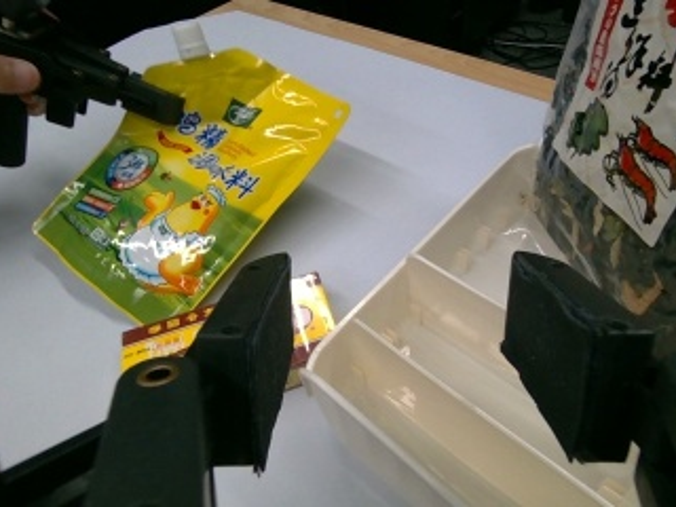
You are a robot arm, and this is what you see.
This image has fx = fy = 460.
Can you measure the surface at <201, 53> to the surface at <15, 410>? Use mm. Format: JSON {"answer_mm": 269}
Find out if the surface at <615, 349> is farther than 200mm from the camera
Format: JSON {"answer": false}
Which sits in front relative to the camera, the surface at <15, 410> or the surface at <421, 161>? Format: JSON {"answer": "surface at <15, 410>"}
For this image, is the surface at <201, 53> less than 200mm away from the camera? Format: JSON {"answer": false}
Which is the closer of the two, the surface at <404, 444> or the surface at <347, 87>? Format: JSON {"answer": "surface at <404, 444>"}
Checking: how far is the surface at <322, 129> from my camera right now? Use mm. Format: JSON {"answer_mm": 326}
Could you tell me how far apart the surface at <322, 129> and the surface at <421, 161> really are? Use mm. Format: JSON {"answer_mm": 96}
